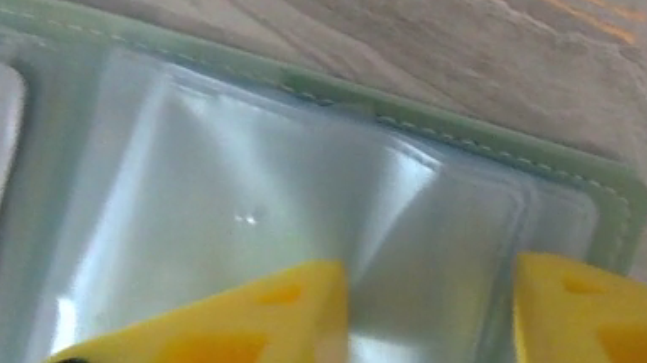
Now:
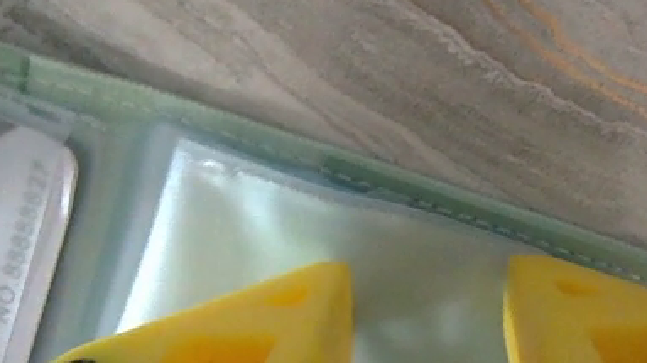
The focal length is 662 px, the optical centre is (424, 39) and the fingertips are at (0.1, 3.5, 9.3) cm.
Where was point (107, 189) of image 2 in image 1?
[59, 114]
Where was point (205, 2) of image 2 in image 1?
out of view
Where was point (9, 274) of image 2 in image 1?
out of view
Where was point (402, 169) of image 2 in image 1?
[366, 87]
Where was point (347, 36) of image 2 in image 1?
out of view
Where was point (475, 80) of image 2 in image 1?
out of view
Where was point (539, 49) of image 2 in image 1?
out of view
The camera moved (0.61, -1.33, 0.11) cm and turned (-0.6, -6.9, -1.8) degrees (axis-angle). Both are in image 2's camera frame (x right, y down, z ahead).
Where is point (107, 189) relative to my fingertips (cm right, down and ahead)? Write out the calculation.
Same point in image 1: (59, 114)
Lens distortion: small
Corrected for the turn = (59, 114) rotated by (0.6, 6.9, 1.8) degrees = (155, 93)
Disparity in y = 93 - 189 = -96 px
Pixels from centre = 93 - 39 = 54 px
Depth = (focal length * move down - pixels from centre * move ahead) / disparity = (662 * (-1.33) - 54 * 0.11) / (-96) = (-880.46 - 5.94) / (-96) = -886.4 / (-96) = 9.2 cm
Right of the camera = (x - centre x) * depth / focal length = (107 - 424) * 9.2 / 662 = -4.4 cm
Down from the camera = (y - centre y) * depth / focal length = (189 - 39) * 9.2 / 662 = 2.1 cm
Offset = (right, down, depth) - fingertips = (-4.4, 2.1, 9.2) - (0.1, 3.5, 9.3) = (-4.5, -1.4, -0.1) cm
Between the fingers? maybe
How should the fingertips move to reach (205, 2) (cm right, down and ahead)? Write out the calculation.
Same point in image 1: out of view, so can't triangulate
Depth ≈ 9.6 cm
Right of the camera = (x - centre x) * depth / focal length = (205 - 424) * 9.6 / 662 = -3.2 cm
Down from the camera = (y - centre y) * depth / focal length = (2 - 39) * 9.6 / 662 = -0.5 cm
Offset = (right, down, depth) - fingertips = (-3.2, -0.5, 9.6) - (0.1, 3.5, 9.3) = (-3.3, -4.0, 0.3) cm
Between the fingers? no
